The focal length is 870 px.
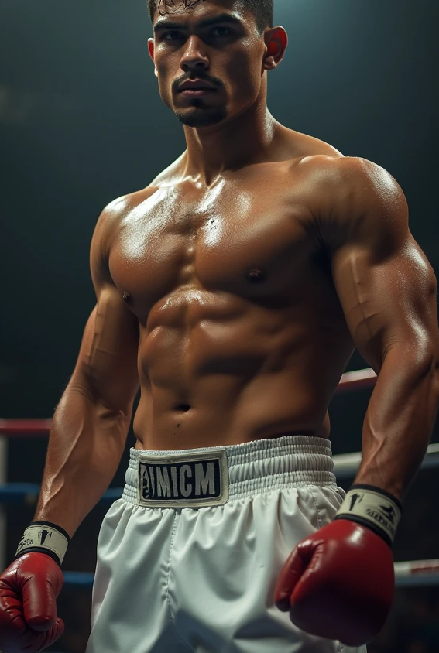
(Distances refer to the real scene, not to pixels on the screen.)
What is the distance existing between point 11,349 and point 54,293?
0.53 metres

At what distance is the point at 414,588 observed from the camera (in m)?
5.22

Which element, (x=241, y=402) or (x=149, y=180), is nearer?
(x=241, y=402)

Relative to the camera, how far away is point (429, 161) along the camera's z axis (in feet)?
19.2

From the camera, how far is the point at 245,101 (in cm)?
140

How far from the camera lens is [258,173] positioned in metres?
1.40

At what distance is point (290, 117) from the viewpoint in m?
5.60

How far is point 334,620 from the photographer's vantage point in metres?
0.97

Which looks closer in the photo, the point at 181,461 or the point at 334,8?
the point at 181,461

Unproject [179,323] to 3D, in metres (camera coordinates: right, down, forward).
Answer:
(-0.06, 0.00, 1.36)

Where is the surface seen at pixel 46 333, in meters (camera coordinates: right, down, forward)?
(-1.25, 0.05, 6.25)

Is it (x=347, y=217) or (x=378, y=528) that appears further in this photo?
(x=347, y=217)

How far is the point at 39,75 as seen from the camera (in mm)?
5234

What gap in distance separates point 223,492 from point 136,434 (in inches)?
9.1

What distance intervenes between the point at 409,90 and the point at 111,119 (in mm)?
1938

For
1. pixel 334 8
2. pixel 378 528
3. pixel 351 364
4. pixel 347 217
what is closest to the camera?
pixel 378 528

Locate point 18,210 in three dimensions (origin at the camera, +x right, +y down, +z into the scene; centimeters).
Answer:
(-132, -77, 567)

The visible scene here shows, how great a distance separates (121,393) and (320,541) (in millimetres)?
626

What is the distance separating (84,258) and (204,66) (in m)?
4.74

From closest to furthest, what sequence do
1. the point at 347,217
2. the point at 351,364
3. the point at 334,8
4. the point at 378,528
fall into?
the point at 378,528 < the point at 347,217 < the point at 334,8 < the point at 351,364

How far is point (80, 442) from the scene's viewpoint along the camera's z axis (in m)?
1.49

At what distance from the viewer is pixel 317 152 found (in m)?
1.39

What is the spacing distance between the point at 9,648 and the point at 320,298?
0.68 m
